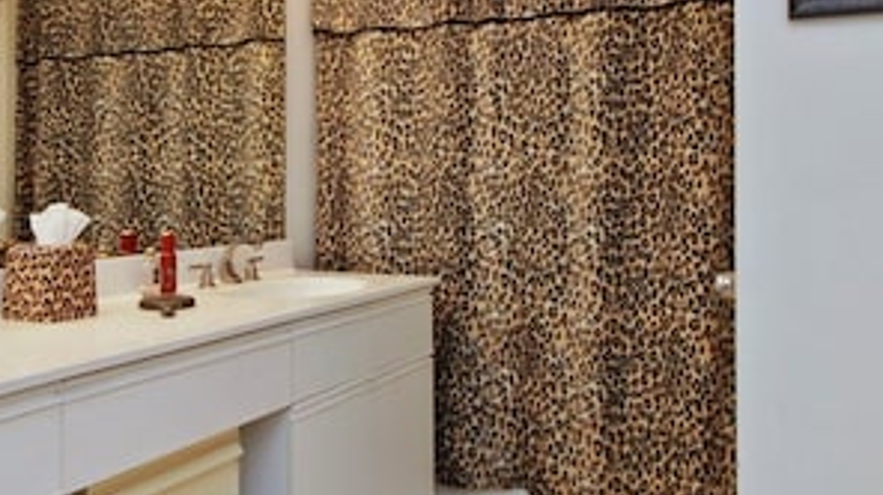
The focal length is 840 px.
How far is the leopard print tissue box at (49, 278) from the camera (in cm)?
187.0
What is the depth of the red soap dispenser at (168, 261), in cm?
221.9
